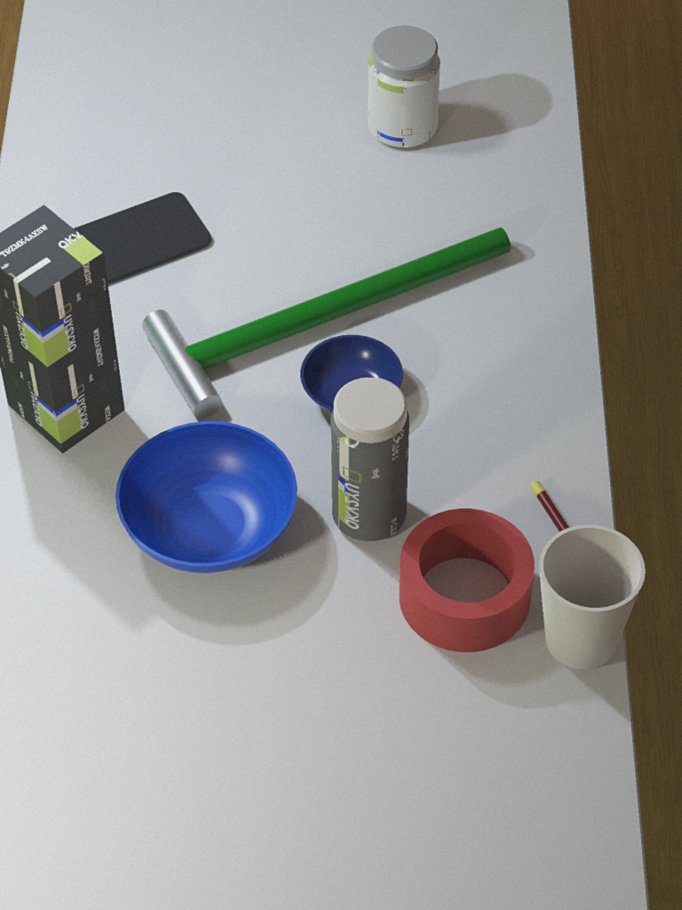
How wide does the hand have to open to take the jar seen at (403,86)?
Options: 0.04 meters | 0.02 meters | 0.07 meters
0.07 meters
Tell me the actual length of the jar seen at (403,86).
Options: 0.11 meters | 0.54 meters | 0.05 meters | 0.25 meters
0.11 meters
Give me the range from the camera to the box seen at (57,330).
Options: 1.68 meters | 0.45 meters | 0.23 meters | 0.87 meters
1.68 meters
